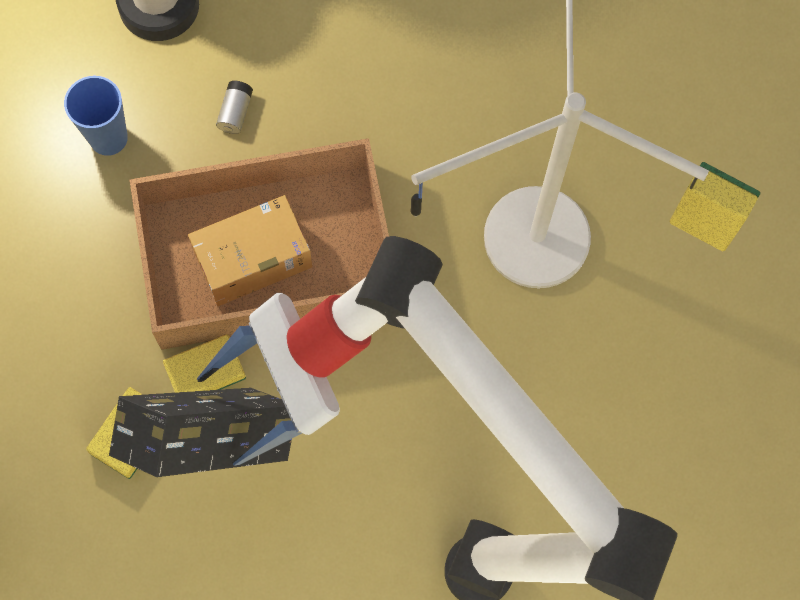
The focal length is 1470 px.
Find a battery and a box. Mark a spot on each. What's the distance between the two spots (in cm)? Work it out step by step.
Battery: pixel (234, 107), depth: about 189.0 cm
Box: pixel (251, 250), depth: about 179.3 cm
Gap across the image: about 19.0 cm
Depth gap = 189.0 - 179.3 = 9.7 cm
Total distance = sqrt(gap across the image^2 + depth gap^2) = sqrt(19.0^2 + 9.7^2) = 21.3 cm
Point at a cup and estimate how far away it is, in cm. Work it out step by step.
Pixel: (96, 109)
Edge pixels: (77, 81), (124, 144)
Size in the image = sqrt((124 - 77)^2 + (144 - 81)^2) = 79 px
Physical size: about 10.4 cm
Depth = focal length * physical size / size in the image = 1470 * 10.4 / 79 = 193.5 cm
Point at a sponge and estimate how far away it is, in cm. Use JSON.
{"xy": [193, 364], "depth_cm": 179.2}
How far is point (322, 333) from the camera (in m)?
1.42
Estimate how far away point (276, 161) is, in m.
1.83
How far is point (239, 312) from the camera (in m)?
1.76
